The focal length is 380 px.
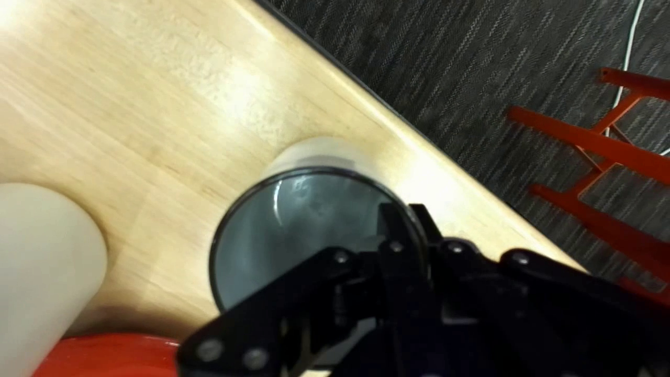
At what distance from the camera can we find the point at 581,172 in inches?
50.32

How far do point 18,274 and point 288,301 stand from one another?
0.144 metres

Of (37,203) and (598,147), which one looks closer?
(37,203)

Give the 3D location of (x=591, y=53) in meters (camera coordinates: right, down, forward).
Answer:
(0.762, -0.406, 1.149)

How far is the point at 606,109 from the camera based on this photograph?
1.208 meters

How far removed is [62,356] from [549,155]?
135.5cm

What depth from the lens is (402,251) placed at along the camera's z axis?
12.4 centimetres

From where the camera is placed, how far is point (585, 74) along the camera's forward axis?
46.07 inches

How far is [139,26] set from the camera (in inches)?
7.46

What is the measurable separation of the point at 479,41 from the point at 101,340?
1186 mm

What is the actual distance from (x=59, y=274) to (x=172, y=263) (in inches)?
2.32

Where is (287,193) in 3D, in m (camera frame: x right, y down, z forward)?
(-0.030, 0.003, 0.236)

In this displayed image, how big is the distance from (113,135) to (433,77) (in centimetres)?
109.1

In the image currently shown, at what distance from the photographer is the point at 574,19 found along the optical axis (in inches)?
43.96

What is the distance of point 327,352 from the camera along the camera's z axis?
4.52 inches

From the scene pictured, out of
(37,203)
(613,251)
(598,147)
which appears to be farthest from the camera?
(613,251)

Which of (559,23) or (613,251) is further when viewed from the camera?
(613,251)

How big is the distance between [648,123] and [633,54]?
0.226m

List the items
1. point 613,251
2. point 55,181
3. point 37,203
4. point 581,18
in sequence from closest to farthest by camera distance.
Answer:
1. point 37,203
2. point 55,181
3. point 581,18
4. point 613,251

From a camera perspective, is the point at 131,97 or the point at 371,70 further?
the point at 371,70

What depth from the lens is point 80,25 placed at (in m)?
0.189

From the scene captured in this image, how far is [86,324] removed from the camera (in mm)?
252

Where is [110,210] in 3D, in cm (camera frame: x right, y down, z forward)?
(-13.1, 1.2, 22.3)
